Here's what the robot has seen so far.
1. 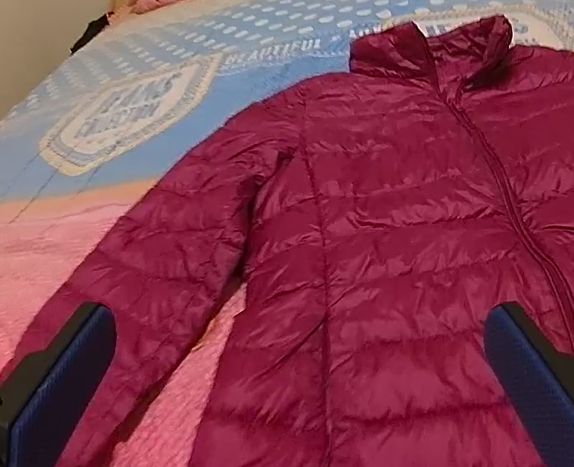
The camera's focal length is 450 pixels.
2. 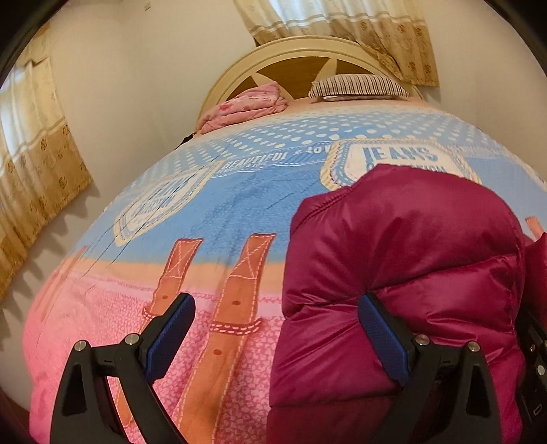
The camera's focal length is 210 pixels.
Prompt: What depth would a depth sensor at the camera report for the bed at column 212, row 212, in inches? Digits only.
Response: 13.4

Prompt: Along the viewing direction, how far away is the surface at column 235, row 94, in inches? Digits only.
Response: 54.1

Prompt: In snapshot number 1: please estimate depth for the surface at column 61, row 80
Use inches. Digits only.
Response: 37.4

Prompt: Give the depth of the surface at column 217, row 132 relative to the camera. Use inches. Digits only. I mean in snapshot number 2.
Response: 40.2

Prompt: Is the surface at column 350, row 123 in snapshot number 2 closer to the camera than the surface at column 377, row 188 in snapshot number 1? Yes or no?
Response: no

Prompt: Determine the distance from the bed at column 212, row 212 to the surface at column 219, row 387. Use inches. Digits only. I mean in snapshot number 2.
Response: 10.6

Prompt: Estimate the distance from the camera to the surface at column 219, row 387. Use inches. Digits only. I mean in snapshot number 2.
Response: 5.2

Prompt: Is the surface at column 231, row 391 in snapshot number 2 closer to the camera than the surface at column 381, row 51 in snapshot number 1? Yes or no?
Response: yes

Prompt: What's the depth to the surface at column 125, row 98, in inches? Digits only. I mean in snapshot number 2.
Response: 47.6

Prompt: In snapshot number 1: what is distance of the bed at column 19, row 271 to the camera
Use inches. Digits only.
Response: 16.1

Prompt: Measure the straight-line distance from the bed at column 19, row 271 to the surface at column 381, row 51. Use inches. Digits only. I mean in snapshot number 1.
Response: 18.7

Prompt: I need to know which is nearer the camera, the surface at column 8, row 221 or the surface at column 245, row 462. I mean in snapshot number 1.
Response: surface at column 245, row 462

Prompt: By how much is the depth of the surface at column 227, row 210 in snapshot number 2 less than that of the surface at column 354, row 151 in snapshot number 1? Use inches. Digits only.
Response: 2.5

